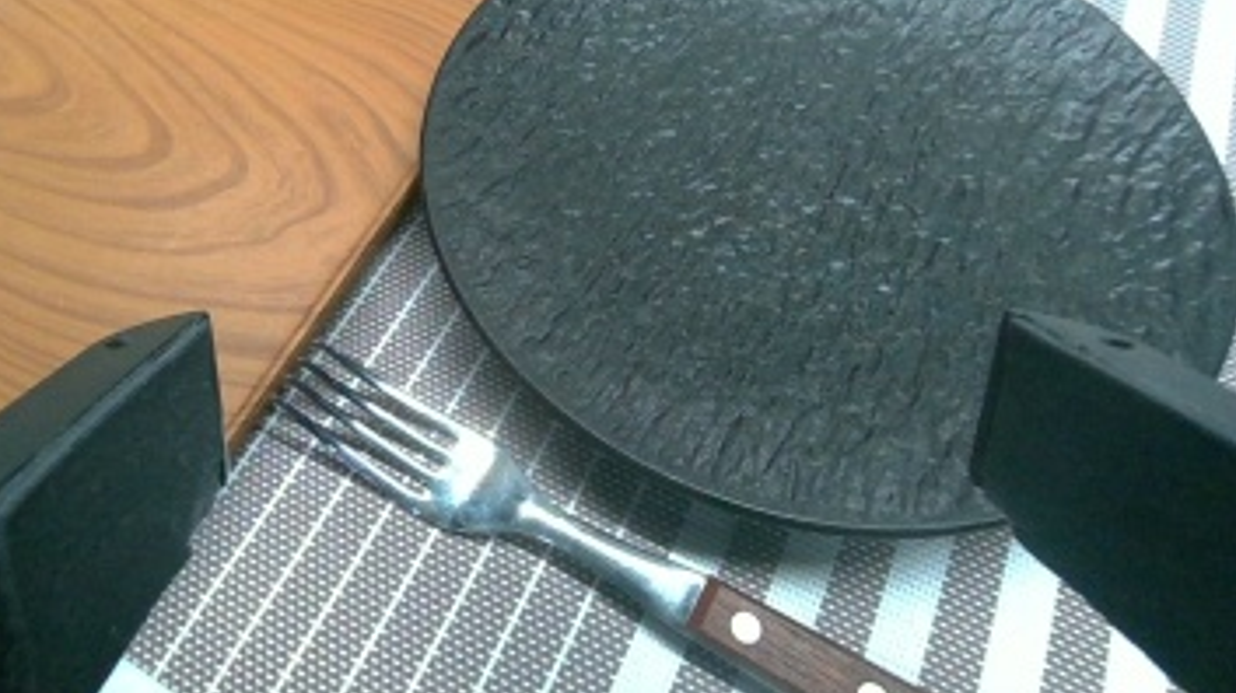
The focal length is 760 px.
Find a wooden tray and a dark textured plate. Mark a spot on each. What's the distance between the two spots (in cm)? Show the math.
Wooden tray: at (47, 117), depth ~ 24.0 cm
Dark textured plate: at (835, 187), depth ~ 21.0 cm
Difference in the image plane ~ 23.9 cm
Depth difference = 24.0 - 21.0 = 3.0 cm
Straight-line distance = sqrt(difference in the image plane**2 + depth difference**2) = sqrt(23.9**2 + 3.0**2) = 24.1 cm
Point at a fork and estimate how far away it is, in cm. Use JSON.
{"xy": [572, 537], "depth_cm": 17.5}
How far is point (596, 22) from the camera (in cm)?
23.5
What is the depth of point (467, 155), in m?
0.21
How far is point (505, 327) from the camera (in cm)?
18.1
